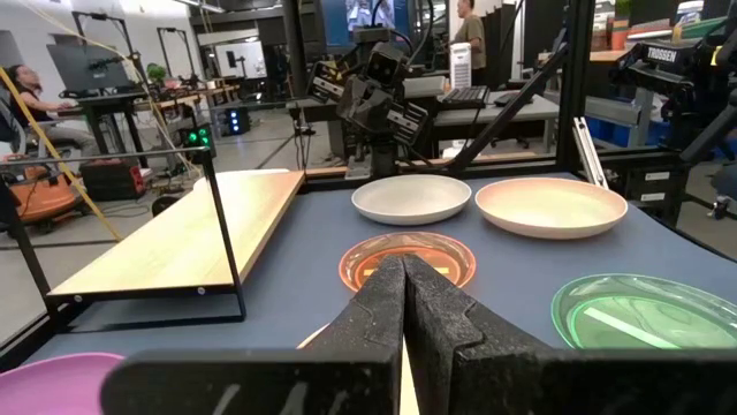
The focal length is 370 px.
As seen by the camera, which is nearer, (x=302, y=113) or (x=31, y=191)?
(x=302, y=113)

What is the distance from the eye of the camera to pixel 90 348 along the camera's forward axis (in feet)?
1.20

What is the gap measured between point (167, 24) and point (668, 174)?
483.4 cm

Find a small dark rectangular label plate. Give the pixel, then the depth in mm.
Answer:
(662,54), 710 mm

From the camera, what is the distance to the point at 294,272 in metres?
0.47

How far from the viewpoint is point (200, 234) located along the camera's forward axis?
1.625 ft

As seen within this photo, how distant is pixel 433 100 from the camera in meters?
1.04

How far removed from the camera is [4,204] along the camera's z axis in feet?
1.14

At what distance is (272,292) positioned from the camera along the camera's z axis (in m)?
0.43

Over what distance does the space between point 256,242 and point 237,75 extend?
4258mm

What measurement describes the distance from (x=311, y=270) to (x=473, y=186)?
38.1cm

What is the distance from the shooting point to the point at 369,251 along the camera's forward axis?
488mm

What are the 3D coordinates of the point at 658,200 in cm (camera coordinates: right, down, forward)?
(59.8, -2.3, 77.0)

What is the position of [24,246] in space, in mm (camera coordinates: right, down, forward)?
(-341, 35, 363)

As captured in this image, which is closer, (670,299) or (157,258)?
(670,299)

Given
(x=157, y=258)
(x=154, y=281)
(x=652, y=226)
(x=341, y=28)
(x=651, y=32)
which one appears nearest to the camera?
(x=154, y=281)

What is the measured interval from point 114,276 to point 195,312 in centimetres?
9.8

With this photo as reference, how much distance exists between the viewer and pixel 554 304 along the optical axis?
351mm
